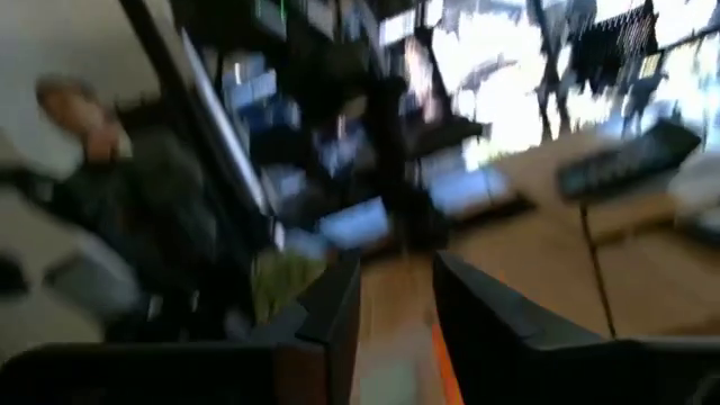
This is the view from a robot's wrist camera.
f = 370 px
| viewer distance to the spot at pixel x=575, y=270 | 0.528 m |
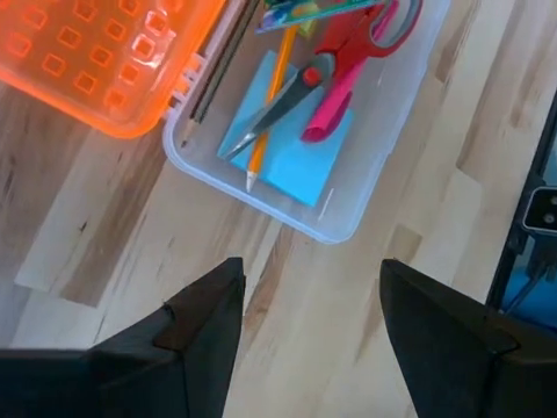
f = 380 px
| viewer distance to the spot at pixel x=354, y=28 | 0.253 m |
